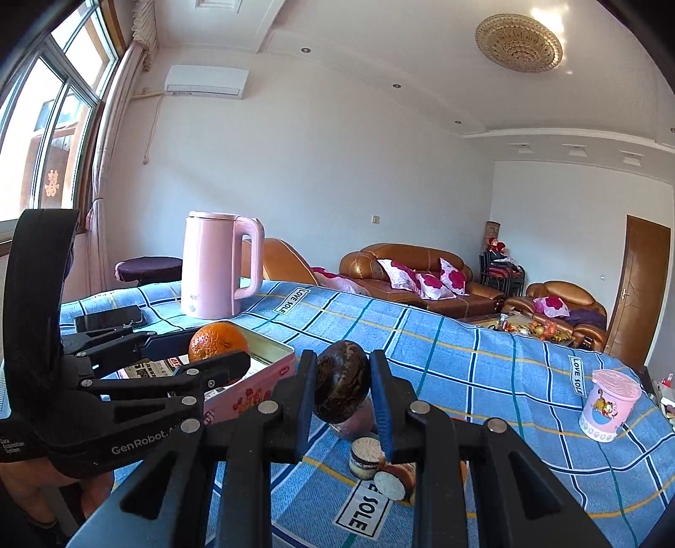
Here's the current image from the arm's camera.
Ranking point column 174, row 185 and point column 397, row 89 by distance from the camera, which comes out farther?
point column 397, row 89
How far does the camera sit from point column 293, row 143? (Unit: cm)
224
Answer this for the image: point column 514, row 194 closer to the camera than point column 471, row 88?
No.
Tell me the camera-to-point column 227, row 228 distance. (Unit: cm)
46
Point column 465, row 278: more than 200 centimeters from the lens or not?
Yes.
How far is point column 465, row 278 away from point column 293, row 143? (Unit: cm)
272
